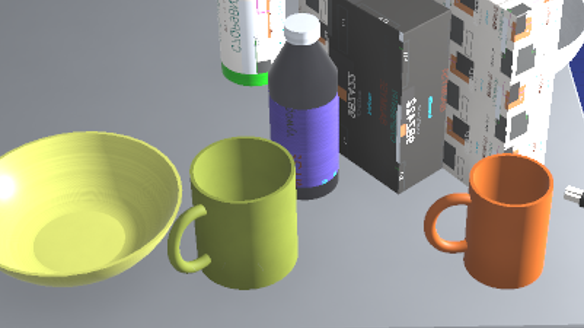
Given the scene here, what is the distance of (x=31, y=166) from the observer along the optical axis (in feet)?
3.698

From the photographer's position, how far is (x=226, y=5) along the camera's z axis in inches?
48.11

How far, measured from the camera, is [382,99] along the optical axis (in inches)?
42.96

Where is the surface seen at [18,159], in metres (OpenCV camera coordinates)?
(-0.243, -0.004, 1.120)

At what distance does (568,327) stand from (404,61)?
9.98 inches

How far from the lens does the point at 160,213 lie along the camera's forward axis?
1090 millimetres

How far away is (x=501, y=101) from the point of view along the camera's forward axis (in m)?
1.048

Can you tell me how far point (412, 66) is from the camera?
1056mm

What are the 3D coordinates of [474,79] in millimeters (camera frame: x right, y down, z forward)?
(156, -72, 1068)

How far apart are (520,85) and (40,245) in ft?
1.420

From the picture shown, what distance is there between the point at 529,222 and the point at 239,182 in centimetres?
25.1

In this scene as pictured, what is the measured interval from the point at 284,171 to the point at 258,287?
0.325 feet

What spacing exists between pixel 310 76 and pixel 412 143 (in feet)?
0.394

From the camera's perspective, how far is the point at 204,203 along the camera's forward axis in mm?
1005

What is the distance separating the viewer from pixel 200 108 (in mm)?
1247

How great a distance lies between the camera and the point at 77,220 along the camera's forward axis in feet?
3.662

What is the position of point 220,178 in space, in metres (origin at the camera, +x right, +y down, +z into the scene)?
(-0.061, 0.012, 1.073)
